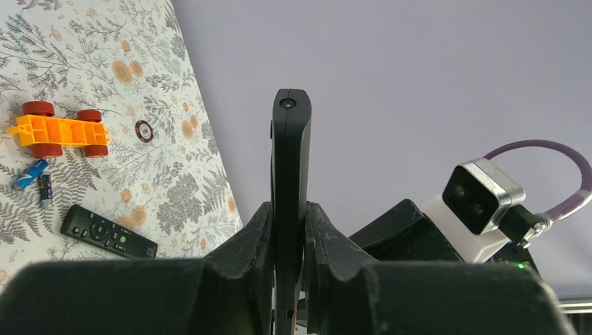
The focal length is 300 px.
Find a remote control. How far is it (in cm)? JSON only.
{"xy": [87, 227], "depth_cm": 37.8}
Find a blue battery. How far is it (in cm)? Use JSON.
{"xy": [33, 171], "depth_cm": 33.4}
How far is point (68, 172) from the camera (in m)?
0.38
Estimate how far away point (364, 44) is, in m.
0.67
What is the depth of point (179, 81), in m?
0.67
